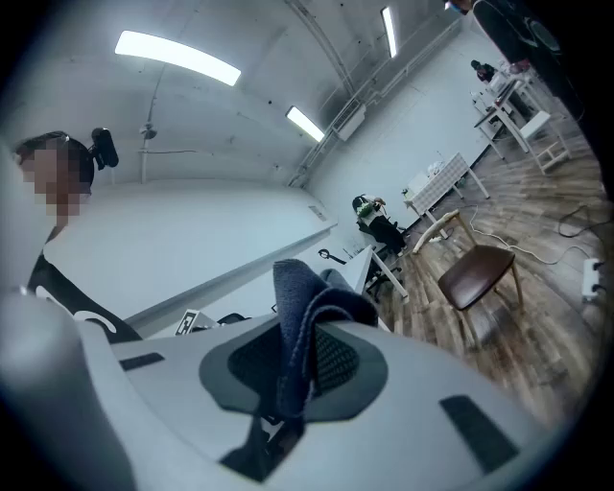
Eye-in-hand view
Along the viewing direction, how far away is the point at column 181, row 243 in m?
1.14
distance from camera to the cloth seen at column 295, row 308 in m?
0.09
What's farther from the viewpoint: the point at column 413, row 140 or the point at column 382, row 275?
point at column 413, row 140
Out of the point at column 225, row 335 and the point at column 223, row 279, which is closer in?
point at column 225, row 335
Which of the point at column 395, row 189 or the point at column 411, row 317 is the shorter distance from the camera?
point at column 411, row 317
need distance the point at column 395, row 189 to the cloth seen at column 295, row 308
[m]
4.10
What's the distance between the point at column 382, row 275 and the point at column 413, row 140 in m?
3.33
